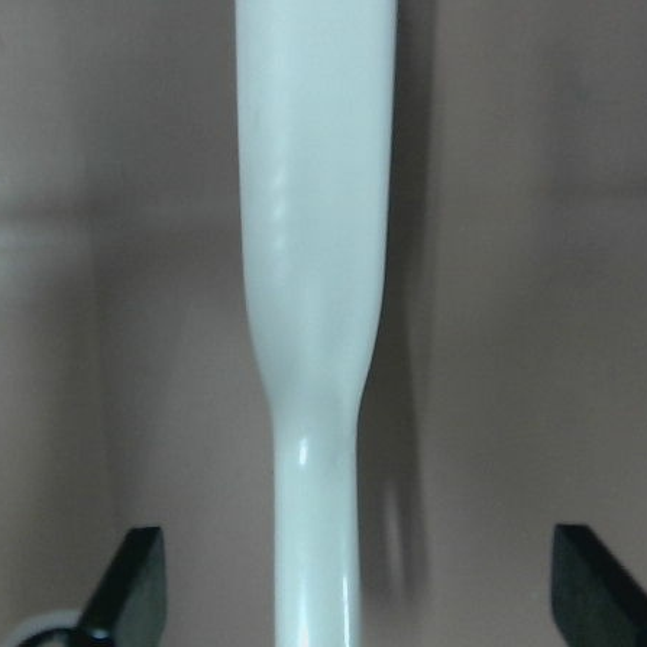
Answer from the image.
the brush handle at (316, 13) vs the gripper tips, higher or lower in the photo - Higher
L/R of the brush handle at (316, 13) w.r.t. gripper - Left
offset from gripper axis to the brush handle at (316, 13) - Left by 12 millimeters, up by 126 millimeters
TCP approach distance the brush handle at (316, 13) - 17 millimeters
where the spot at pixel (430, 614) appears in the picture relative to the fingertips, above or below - Below
